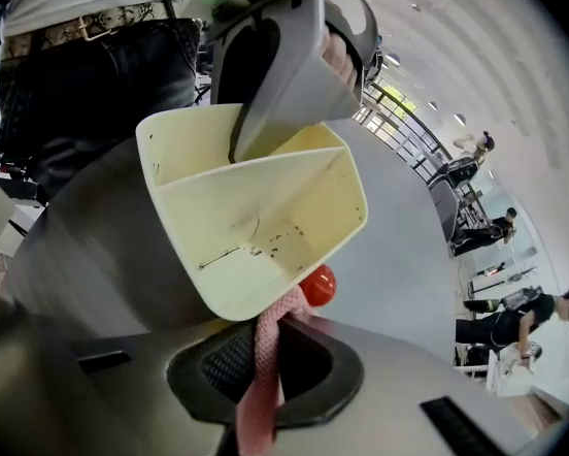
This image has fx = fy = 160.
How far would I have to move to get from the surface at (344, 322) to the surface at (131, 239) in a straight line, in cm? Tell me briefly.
Best guess: 24.4 cm.
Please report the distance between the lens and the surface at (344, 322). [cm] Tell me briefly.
Somewhere near 15.5 cm.
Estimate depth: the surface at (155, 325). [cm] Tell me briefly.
9.1 cm or so.
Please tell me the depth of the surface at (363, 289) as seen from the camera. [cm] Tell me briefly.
Roughly 18.5 cm from the viewpoint.
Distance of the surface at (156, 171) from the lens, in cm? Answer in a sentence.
Its depth is about 8.6 cm.
